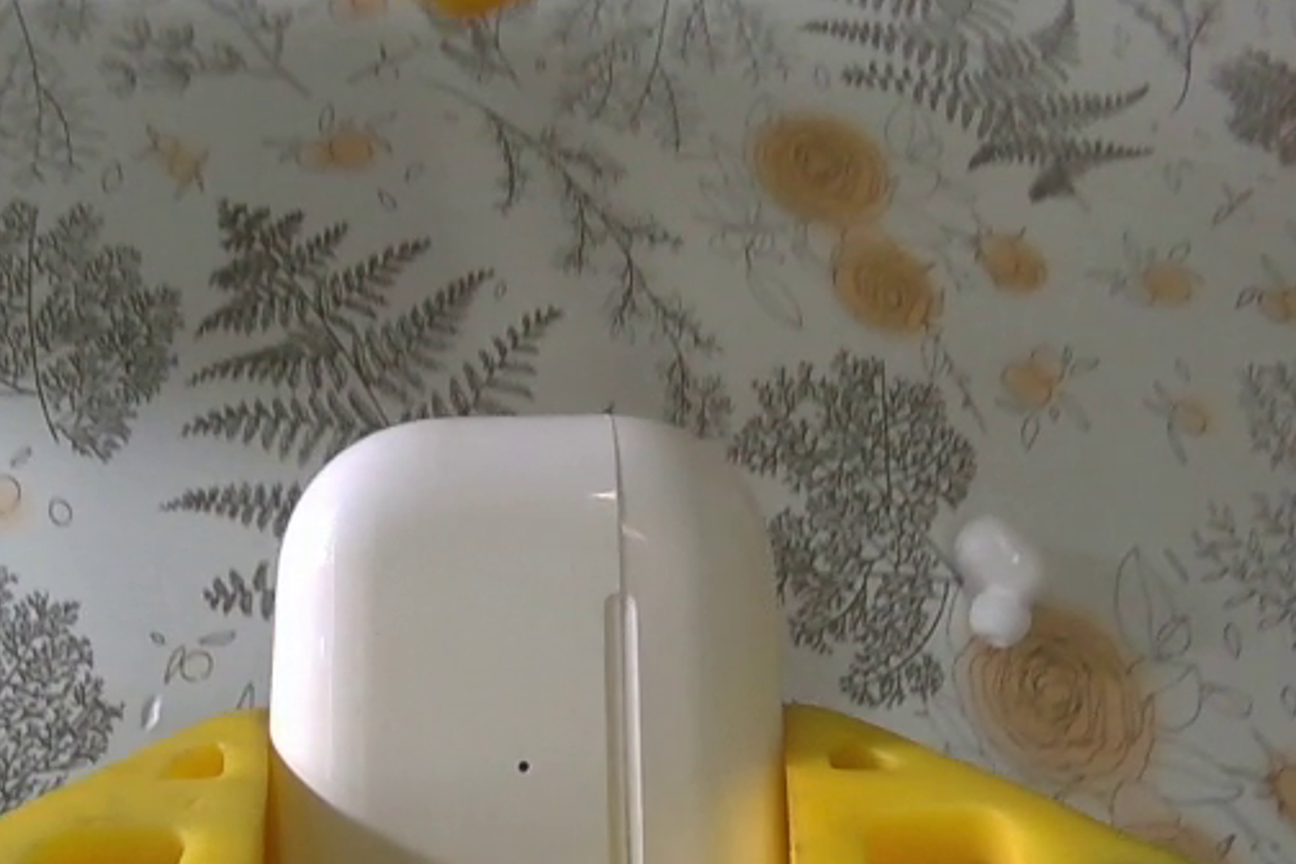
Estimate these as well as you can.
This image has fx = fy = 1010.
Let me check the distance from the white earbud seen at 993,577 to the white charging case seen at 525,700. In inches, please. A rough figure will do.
7 inches
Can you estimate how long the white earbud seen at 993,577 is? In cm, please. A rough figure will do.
3 centimetres
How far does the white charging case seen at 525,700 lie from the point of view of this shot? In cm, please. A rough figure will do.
8 centimetres
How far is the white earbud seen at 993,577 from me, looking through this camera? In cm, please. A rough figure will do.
21 centimetres
